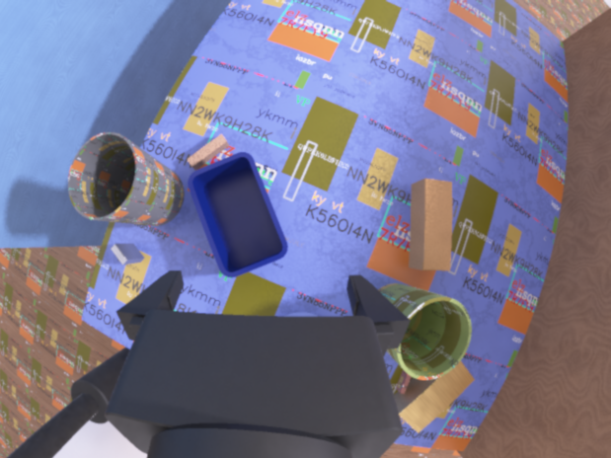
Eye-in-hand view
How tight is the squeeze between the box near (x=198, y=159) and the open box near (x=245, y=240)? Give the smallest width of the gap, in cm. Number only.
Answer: 2.3
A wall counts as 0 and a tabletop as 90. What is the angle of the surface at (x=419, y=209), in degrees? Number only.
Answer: 0
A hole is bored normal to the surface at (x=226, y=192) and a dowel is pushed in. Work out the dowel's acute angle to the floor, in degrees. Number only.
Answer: 90
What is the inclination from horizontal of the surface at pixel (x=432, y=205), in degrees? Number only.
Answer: 0
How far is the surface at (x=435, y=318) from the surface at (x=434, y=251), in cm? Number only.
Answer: 9.1
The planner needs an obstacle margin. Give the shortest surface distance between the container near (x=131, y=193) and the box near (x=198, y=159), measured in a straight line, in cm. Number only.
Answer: 2.5
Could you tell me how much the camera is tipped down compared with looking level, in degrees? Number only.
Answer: 85
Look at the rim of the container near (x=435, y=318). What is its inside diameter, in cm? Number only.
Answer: 8.7
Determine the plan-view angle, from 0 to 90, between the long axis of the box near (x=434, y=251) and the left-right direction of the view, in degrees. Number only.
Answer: 87
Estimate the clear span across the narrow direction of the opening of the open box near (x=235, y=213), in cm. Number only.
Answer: 7.4
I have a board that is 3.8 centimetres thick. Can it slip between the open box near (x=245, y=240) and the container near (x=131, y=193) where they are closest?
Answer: No.
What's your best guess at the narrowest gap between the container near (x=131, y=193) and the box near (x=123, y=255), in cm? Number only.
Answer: 3.4
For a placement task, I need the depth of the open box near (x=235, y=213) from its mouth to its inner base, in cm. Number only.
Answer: 5.5
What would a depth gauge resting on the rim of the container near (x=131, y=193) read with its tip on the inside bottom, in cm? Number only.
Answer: 14.4
